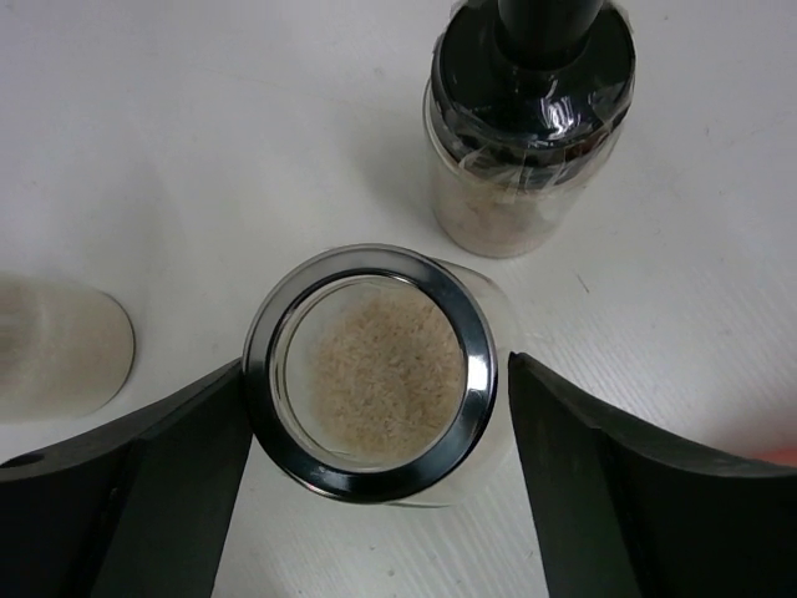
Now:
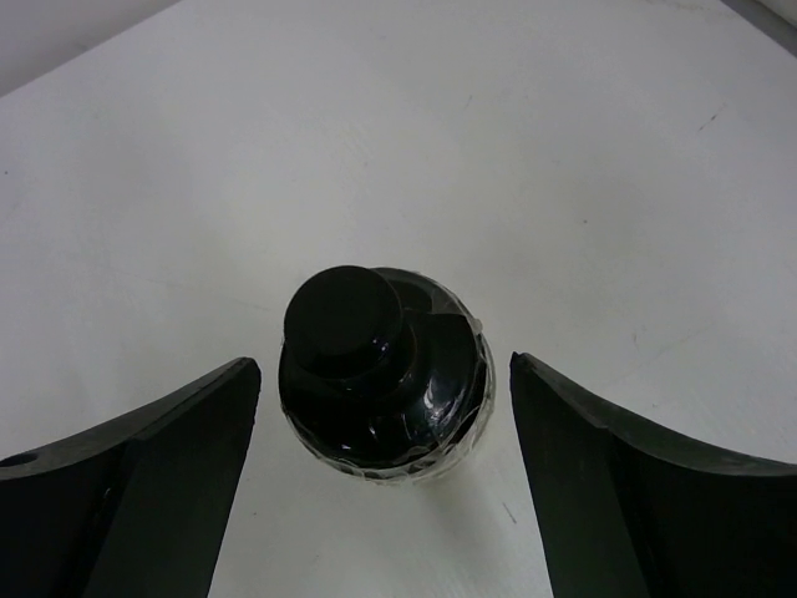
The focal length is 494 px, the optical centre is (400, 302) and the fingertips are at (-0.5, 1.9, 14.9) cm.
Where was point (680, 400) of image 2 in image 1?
[746, 188]
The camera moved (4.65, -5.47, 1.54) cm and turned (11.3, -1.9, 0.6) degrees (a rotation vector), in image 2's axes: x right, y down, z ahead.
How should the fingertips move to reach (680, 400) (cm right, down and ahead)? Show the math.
Same point in image 1: (746, 188)
Lens distortion: small
Corrected for the turn = (746, 188) rotated by (-11.3, 1.9, -0.6) degrees = (761, 282)
Parallax in y = 282 - 400 = -118 px
Pixels from centre = 282 - 302 = -20 px
Depth = (focal length * move down - pixels from centre * move ahead) / parallax = (494 * (-5.47) - (-20) * 1.54) / (-118) = (-2702.18 - (-30.8)) / (-118) = -2671.38 / (-118) = 22.6 cm
Right of the camera = (x - centre x) * depth / focal length = (680 - 400) * 22.6 / 494 = 12.8 cm
Down from the camera = (y - centre y) * depth / focal length = (400 - 302) * 22.6 / 494 = 4.5 cm
Offset = (right, down, depth) - fingertips = (12.8, 4.5, 22.6) - (-0.5, 1.9, 14.9) = (13.3, 2.6, 7.7) cm
Would closing now pinch that exact spot? no
